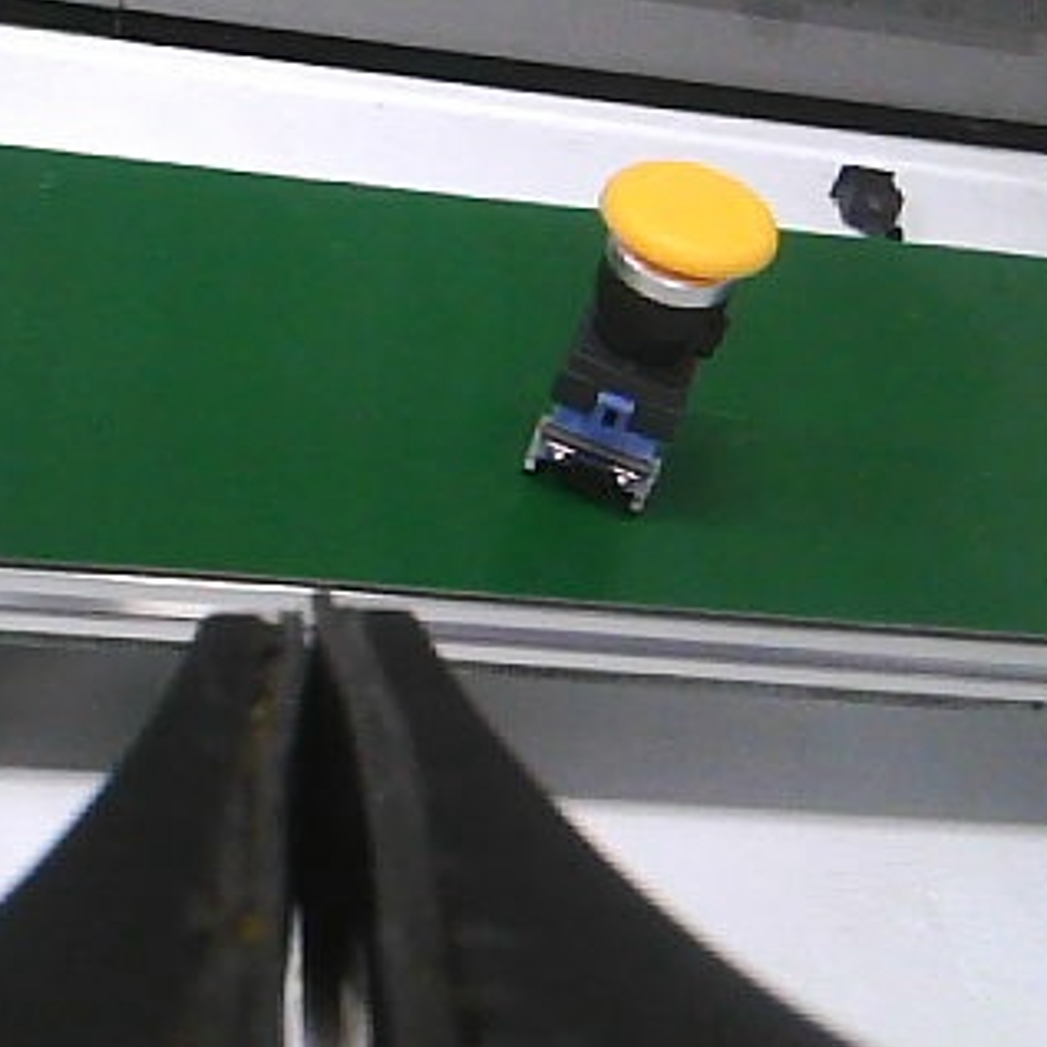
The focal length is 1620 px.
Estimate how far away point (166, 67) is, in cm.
61.9
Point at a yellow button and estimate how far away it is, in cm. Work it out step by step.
Pixel: (682, 219)
Edges: (606, 192), (775, 248)
Size in pixels = sqrt((775 - 606)^2 + (248 - 192)^2) = 178 px
Real size ≈ 3.7 cm
Depth = focal length * real size / size in pixels = 1620 * 3.7 / 178 = 33.7 cm
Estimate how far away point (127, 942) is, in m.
0.070
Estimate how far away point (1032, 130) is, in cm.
68.2
